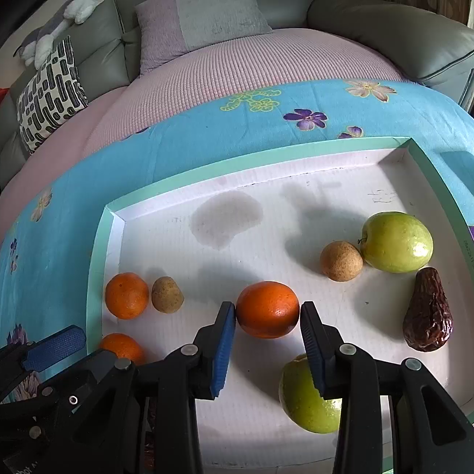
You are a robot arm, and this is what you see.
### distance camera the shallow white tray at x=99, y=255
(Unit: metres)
About 0.155 metres

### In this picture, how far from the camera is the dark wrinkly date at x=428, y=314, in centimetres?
About 9.8 centimetres

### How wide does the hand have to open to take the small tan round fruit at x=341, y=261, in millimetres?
About 26 millimetres

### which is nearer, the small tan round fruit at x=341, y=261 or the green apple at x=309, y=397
The green apple

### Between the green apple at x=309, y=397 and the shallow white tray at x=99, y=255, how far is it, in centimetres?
About 19.0 centimetres

